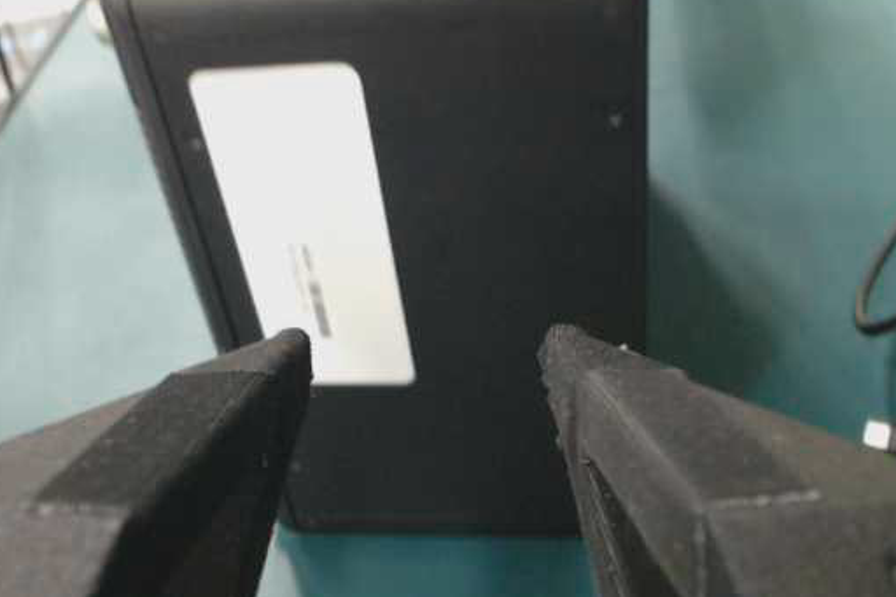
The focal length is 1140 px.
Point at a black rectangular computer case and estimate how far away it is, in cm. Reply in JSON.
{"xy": [387, 86], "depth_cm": 25.9}
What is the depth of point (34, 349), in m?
0.464
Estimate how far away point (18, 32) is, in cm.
121.6
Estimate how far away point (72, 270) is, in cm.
49.9
